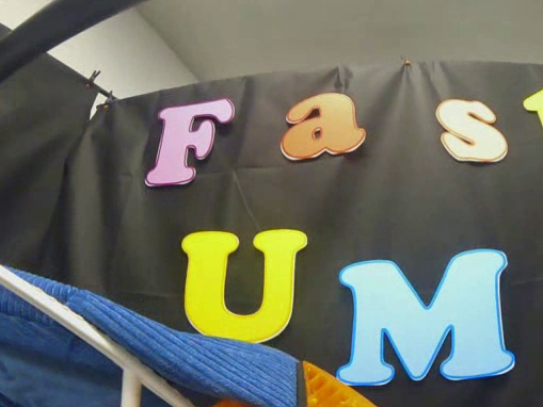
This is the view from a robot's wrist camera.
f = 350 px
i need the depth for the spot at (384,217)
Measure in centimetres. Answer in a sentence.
It's roughly 77.8 cm from the lens.
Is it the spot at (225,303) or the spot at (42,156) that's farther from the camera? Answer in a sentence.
The spot at (42,156), it's more distant.
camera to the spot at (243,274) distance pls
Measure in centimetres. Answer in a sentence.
It's 83.0 cm away.
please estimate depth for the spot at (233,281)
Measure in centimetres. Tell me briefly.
Roughly 82.8 cm.
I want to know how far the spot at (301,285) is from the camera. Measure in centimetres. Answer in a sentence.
The spot at (301,285) sits about 77.9 cm away.
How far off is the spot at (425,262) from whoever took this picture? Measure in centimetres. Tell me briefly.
Depth: 68.9 cm.
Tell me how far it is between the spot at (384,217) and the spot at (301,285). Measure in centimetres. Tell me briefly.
Just about 26.7 cm.
